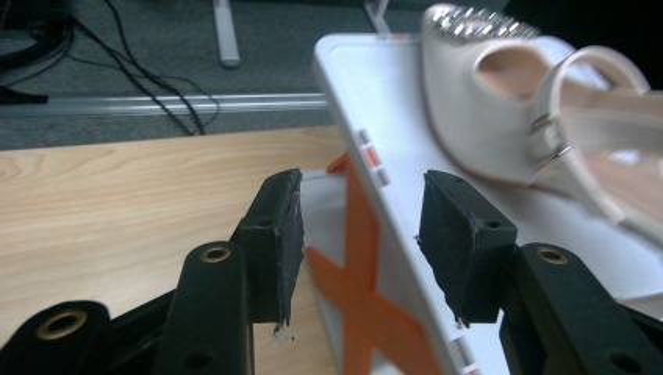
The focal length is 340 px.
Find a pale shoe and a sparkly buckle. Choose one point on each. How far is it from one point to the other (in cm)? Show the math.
Pale shoe: pixel (532, 128), depth ≈ 13.6 cm
Sparkly buckle: pixel (468, 25), depth ≈ 19.6 cm
Offset across the image ≈ 7.0 cm
Depth offset = 19.6 - 13.6 = 6.0 cm
Total distance = √(offset across the image² + depth offset²) = √(7.0² + 6.0²) = 9.2 cm
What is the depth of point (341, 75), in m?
0.21
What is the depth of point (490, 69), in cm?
20.8
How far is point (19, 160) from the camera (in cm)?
31.0
